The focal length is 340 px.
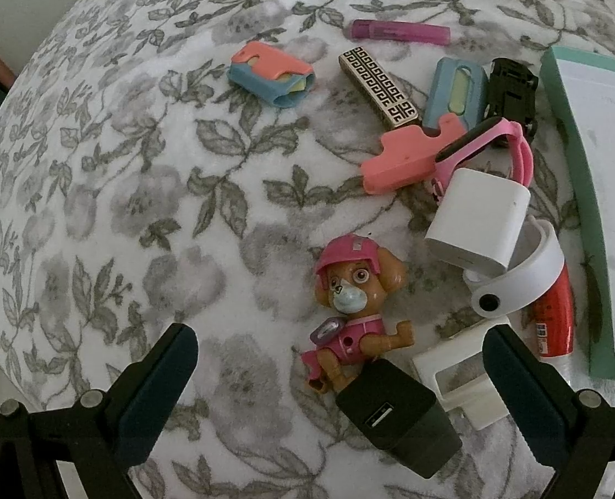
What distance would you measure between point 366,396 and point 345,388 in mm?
13

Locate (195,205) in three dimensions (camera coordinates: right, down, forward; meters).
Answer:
(-0.078, -0.029, 0.224)

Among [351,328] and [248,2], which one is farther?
[248,2]

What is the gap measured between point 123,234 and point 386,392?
0.214 m

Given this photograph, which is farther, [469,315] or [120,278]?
[120,278]

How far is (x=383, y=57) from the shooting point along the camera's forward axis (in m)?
0.224

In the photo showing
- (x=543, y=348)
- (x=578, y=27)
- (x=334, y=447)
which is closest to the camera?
(x=543, y=348)

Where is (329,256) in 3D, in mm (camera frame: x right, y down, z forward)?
(10, 4, 158)

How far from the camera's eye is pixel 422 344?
0.556 ft

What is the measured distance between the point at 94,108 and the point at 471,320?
39.4 cm

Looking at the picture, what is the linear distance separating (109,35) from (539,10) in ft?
1.732

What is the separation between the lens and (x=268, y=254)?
20.2cm

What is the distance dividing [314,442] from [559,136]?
0.252 metres

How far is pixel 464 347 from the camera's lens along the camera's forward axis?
13.9cm

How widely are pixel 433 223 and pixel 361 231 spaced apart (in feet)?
0.172

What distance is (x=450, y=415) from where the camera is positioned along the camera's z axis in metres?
0.155

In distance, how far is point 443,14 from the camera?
22.3cm

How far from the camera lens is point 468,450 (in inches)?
5.76

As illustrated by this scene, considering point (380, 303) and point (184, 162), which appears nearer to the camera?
point (380, 303)

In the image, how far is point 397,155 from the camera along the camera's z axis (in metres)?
0.180

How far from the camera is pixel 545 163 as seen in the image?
0.177 m

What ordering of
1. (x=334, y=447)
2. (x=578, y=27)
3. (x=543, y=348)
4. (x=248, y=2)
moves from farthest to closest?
(x=248, y=2) → (x=578, y=27) → (x=334, y=447) → (x=543, y=348)

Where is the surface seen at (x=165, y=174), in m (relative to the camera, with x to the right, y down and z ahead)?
(-0.109, -0.056, 0.238)
